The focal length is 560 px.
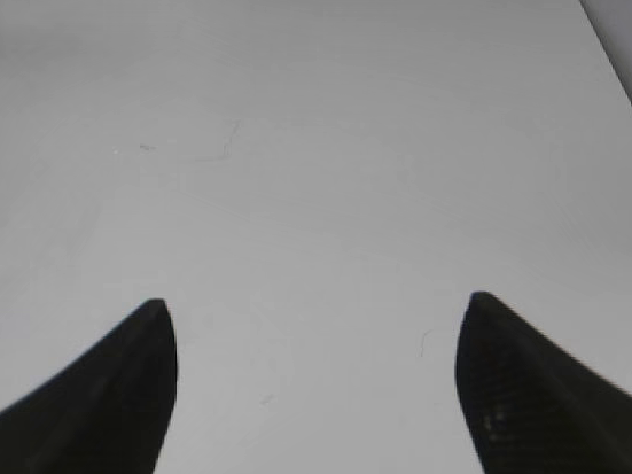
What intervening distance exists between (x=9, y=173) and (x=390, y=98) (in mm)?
301

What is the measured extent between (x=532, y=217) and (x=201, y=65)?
30.4 centimetres

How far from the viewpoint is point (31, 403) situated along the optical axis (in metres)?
0.080

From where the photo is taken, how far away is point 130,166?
0.425 m

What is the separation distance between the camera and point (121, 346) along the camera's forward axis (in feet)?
0.315

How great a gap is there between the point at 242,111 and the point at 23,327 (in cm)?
22.7

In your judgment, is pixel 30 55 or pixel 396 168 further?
pixel 30 55

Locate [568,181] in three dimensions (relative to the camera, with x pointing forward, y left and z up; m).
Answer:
(0.420, -0.189, 0.041)

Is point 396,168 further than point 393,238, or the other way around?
point 396,168

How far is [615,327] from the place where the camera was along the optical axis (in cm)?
35.0

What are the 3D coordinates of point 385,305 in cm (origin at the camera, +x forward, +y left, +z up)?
(35.8, -4.5, -4.4)

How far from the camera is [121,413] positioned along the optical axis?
90 millimetres

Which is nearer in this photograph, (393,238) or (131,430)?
(131,430)

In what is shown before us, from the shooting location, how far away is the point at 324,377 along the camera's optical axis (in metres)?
0.330

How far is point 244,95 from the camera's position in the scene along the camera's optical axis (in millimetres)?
473

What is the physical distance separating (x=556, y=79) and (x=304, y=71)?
220 mm

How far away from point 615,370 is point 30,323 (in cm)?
35.2

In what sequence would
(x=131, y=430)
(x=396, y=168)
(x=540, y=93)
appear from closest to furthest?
(x=131, y=430), (x=396, y=168), (x=540, y=93)

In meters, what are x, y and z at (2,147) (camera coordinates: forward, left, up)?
(0.435, 0.238, 0.068)

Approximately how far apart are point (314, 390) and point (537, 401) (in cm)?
24.9

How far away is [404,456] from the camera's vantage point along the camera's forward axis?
0.305 meters

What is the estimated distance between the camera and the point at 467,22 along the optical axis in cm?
53.6

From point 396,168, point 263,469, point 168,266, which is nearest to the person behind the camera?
point 263,469
